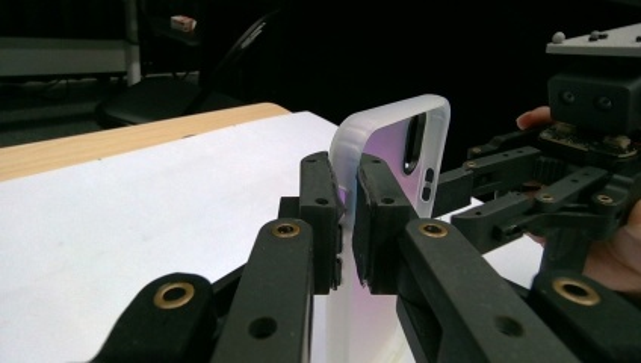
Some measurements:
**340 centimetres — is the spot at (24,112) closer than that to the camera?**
yes

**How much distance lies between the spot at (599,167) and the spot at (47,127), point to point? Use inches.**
I get 75.5 inches.

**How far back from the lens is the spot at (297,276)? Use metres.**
Roughly 0.060 metres from the viewpoint.

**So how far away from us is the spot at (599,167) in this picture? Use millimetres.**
I'd estimate 178 millimetres.

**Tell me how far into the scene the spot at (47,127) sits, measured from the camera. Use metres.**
The depth is 1.477 metres.

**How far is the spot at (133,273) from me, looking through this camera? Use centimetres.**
Somewhere near 27.0 centimetres.

